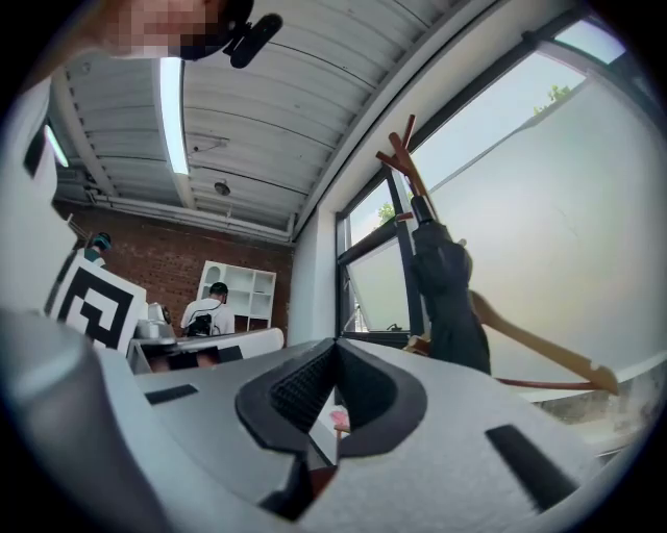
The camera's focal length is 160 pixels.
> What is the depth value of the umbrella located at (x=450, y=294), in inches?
approximately 6.4 in
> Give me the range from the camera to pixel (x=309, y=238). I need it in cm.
approximately 204.7 cm
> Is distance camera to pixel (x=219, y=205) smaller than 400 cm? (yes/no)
yes
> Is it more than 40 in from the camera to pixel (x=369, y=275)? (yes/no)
yes
